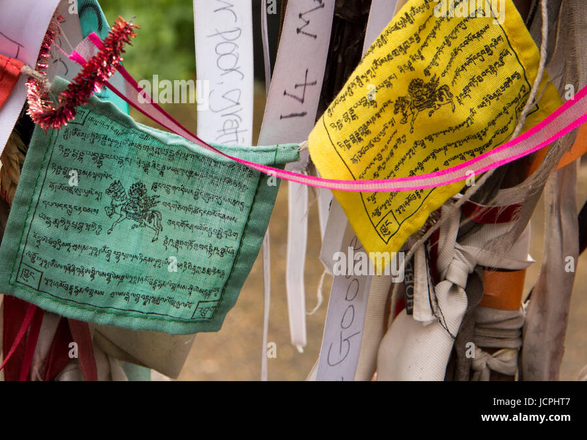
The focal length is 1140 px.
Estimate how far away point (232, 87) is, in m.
0.569
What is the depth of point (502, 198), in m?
0.463
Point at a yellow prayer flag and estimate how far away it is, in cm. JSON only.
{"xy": [431, 91], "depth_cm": 44.2}
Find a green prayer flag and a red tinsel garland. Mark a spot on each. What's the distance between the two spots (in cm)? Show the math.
Green prayer flag: at (135, 222), depth ~ 46.2 cm
Red tinsel garland: at (81, 81), depth ~ 43.4 cm
Gap across the image ~ 6.0 cm
Depth gap = 46.2 - 43.4 = 2.8 cm
Distance = sqrt(gap across the image**2 + depth gap**2) = sqrt(6.0**2 + 2.8**2) = 6.6 cm
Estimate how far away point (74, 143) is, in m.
0.455
